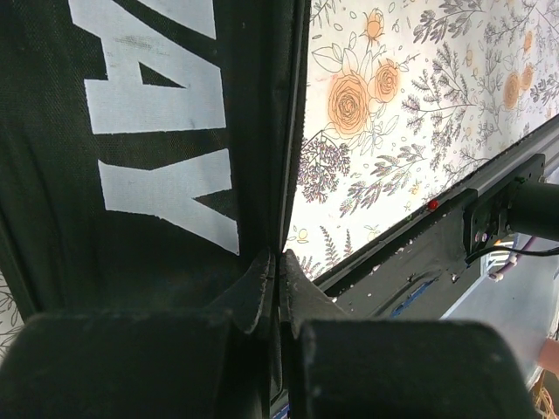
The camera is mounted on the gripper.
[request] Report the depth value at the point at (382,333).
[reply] From where the picture was taken, the point at (382,333) is about 0.032 m away.
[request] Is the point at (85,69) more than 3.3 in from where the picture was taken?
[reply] Yes
